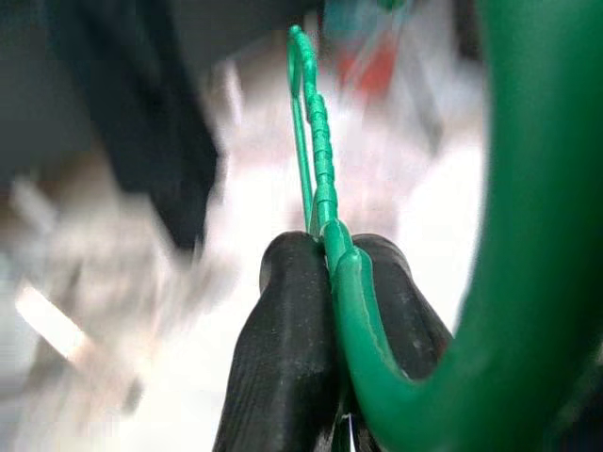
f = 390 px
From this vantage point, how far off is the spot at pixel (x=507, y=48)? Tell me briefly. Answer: Around 5 cm.
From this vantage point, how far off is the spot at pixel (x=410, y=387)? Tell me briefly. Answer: Around 7 cm.
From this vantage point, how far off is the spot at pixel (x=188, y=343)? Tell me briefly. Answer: Around 90 cm.
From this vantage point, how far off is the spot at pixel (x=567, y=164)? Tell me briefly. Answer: Around 5 cm.
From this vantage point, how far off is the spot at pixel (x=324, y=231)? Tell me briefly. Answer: Around 9 cm.
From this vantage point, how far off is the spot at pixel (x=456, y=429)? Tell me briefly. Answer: Around 6 cm.
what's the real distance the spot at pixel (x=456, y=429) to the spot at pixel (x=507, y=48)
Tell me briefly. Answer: Just about 6 cm.
